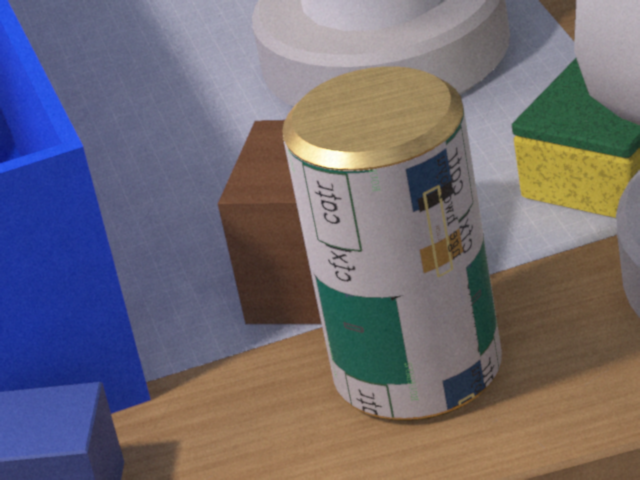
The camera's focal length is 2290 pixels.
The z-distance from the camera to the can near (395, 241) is 816 millimeters.
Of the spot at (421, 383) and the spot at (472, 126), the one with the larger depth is the spot at (472, 126).
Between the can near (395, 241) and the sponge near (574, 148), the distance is 156 millimeters.
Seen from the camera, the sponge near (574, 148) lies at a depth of 945 millimeters.
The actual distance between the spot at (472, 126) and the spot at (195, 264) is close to 147 millimeters.
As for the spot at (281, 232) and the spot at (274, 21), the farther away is the spot at (274, 21).
